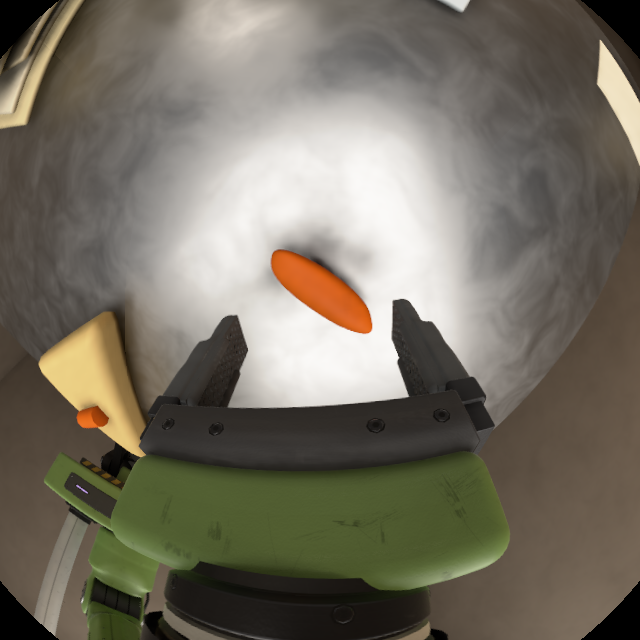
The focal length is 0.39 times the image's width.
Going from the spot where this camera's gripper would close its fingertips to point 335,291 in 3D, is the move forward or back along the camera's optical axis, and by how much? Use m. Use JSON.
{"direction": "forward", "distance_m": 0.022}

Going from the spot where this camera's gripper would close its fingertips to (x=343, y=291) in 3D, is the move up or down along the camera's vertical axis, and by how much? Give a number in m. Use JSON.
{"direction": "up", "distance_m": 0.025}

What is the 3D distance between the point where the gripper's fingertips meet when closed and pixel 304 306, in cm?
5.3

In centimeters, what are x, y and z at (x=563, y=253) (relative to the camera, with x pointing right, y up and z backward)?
(25.5, 7.0, -16.5)

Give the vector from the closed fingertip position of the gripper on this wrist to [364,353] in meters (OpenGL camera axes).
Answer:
(0.044, -0.027, -0.071)

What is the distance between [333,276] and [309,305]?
28 mm

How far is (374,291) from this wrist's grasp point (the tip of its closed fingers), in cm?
6.8

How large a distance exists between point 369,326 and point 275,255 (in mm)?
89

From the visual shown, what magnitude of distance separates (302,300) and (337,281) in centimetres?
2.9

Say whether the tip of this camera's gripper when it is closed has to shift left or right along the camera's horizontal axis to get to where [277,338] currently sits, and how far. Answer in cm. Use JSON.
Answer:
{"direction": "left", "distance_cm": 3.5}

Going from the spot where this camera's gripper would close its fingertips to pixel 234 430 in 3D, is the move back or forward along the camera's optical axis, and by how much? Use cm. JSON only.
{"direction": "back", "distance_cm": 9.3}

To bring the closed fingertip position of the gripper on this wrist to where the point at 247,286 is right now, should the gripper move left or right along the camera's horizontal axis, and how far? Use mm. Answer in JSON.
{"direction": "left", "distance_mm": 56}

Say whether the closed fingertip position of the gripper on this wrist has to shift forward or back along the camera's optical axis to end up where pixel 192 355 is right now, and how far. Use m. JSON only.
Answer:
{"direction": "back", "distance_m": 0.041}

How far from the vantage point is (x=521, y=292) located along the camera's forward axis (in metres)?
0.189

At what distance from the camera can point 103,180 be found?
0.466 feet

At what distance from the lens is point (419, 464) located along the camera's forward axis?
46 millimetres

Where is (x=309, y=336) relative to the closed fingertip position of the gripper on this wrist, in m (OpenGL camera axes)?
(-0.006, -0.010, -0.063)

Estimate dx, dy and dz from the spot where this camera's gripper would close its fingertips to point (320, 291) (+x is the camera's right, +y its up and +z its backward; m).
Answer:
(0.003, 0.024, -0.020)

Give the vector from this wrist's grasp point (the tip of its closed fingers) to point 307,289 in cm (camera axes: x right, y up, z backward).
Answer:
(-0.6, 2.6, -2.0)

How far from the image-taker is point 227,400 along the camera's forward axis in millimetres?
117
